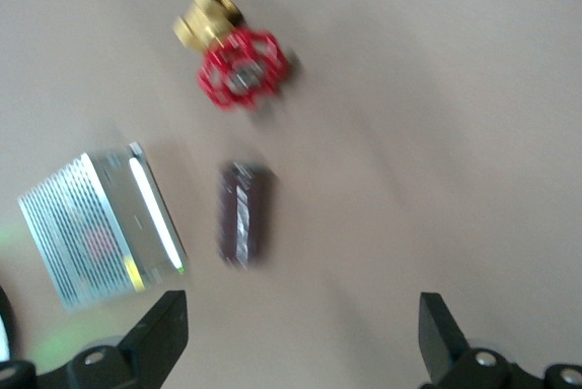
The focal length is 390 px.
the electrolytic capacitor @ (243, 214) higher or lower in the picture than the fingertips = higher
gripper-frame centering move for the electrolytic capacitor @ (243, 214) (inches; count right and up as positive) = [-1.7, 0.9]
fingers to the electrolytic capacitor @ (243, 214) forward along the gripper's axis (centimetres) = 8.8
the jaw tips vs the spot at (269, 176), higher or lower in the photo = lower
